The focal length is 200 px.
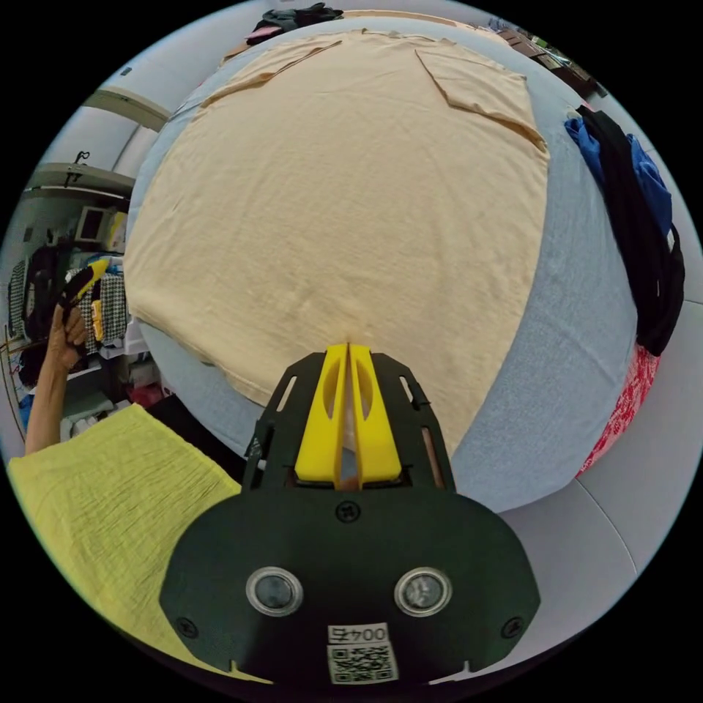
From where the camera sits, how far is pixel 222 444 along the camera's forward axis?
0.775 feet

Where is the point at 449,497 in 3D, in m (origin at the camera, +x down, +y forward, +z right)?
(0.040, 0.046, 0.027)

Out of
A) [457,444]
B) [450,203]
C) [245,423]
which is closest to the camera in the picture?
[450,203]

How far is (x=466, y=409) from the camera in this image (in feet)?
0.57

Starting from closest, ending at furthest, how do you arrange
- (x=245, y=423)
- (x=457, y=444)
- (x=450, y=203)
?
(x=450, y=203) → (x=457, y=444) → (x=245, y=423)

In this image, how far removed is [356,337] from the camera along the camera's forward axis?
179 millimetres

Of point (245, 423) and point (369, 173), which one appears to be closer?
point (369, 173)

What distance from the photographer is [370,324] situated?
0.17 m

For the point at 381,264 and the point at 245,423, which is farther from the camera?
the point at 245,423

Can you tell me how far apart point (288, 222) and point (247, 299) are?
86mm

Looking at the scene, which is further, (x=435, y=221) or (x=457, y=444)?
(x=457, y=444)

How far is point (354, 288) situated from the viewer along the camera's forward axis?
171 millimetres

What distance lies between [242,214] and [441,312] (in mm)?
226

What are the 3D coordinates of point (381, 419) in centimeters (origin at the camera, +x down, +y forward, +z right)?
(2.4, 7.6, 1.1)

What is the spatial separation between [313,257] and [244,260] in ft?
0.25

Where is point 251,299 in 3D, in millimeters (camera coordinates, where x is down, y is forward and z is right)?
(-57, 185, -102)

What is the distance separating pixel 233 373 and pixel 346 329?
0.13m

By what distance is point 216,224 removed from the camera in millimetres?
174

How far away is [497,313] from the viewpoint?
15.5cm

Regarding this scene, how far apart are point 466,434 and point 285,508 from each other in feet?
0.65

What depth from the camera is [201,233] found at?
0.18 metres

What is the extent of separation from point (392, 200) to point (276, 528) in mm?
222

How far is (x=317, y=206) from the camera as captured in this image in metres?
0.16
